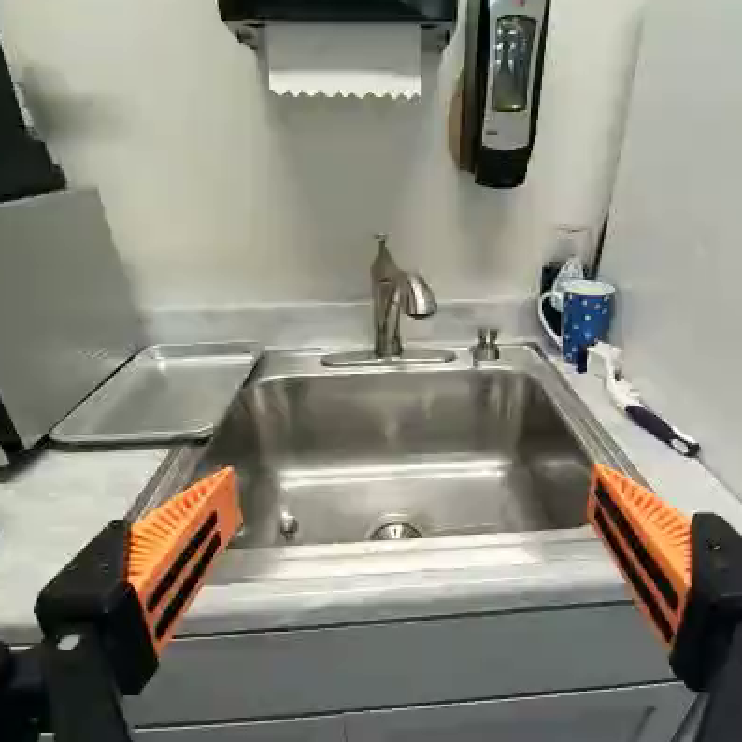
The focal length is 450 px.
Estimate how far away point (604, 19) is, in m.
0.724
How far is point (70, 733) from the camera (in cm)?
8.7
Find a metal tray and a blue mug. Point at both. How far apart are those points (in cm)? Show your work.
Metal tray: at (171, 395), depth ≈ 76.1 cm
Blue mug: at (585, 298), depth ≈ 78.8 cm
Difference in the image plane ≈ 73.8 cm
Depth difference = 78.8 - 76.1 = 2.7 cm
Straight-line distance = √(difference in the image plane² + depth difference²) = √(73.8² + 2.7²) = 73.8 cm
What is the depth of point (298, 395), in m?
0.847
